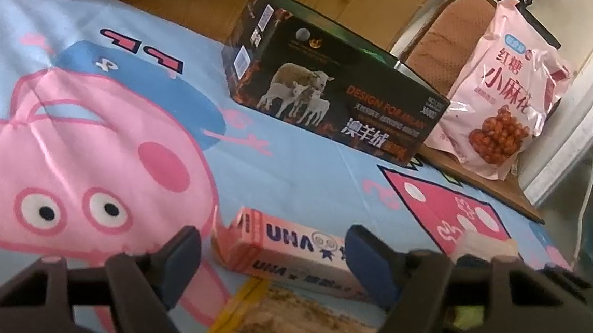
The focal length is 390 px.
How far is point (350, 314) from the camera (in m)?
0.182
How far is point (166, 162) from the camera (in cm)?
20.5
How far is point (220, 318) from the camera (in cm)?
14.5
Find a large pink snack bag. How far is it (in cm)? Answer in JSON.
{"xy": [512, 81], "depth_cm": 44.2}
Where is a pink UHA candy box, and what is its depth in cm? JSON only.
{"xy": [262, 245], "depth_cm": 16.2}
